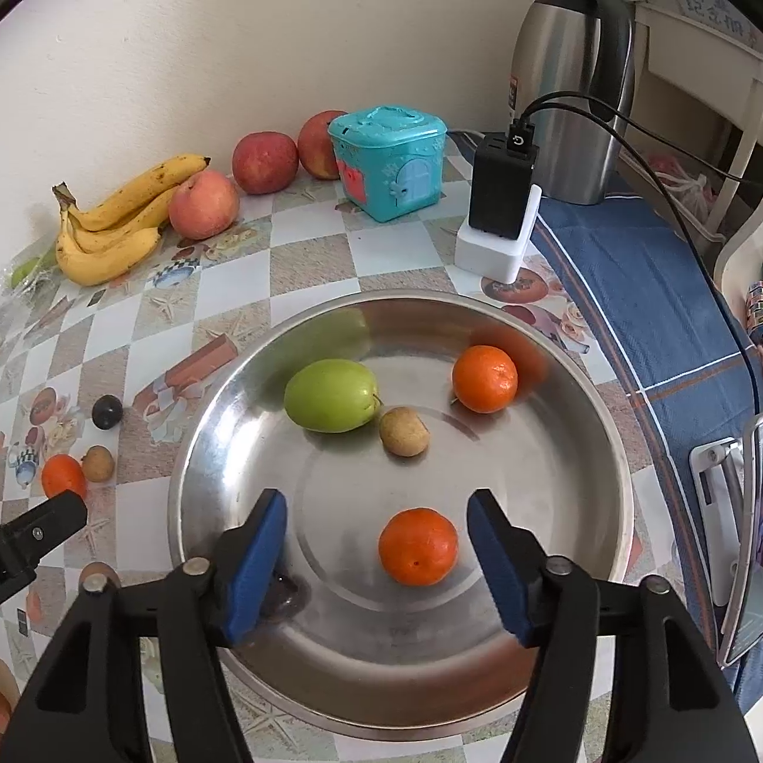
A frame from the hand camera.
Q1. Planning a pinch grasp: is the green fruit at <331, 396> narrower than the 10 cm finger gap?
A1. Yes

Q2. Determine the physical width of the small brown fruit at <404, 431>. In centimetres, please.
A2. 2.4 cm

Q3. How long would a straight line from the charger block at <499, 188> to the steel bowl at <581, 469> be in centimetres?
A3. 17.5 cm

